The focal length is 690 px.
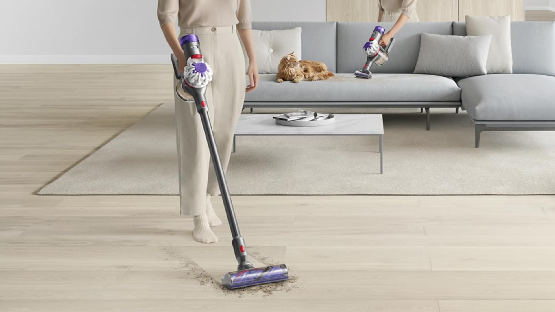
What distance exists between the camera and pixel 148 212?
3.12 metres

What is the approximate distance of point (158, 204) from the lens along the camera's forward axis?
10.6 feet

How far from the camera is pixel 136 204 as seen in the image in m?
3.25

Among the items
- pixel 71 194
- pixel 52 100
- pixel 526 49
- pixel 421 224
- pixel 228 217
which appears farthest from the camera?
pixel 52 100

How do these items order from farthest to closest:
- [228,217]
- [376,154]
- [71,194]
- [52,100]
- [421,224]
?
1. [52,100]
2. [376,154]
3. [71,194]
4. [421,224]
5. [228,217]

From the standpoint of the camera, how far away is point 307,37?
5.42 meters

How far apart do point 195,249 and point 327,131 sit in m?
1.37

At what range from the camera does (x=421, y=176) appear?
3.64m

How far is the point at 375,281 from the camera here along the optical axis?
2285 mm

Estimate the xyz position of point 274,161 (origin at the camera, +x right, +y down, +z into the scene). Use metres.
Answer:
(-0.02, 0.03, 4.03)

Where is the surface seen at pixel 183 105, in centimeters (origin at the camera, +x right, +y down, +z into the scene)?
(-35, -19, 256)

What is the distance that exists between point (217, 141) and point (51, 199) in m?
1.13

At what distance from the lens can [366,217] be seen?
2979 mm

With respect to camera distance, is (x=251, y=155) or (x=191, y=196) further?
(x=251, y=155)

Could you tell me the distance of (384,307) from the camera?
2.09 metres

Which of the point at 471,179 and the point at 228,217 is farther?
the point at 471,179

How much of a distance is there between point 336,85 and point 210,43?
2370 millimetres

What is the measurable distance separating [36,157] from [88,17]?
19.3 ft

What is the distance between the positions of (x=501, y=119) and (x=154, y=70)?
566cm

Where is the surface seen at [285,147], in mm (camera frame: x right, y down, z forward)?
(52, -54, 4375)

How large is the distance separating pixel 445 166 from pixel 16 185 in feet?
7.64

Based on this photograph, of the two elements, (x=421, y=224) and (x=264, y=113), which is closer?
(x=421, y=224)

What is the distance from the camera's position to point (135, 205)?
127 inches
